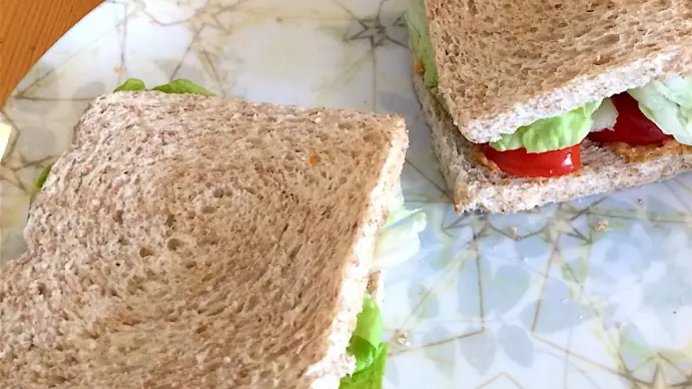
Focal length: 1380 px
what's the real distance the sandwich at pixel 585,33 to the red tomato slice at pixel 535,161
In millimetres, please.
40 millimeters.
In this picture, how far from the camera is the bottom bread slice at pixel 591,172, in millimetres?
402 millimeters.
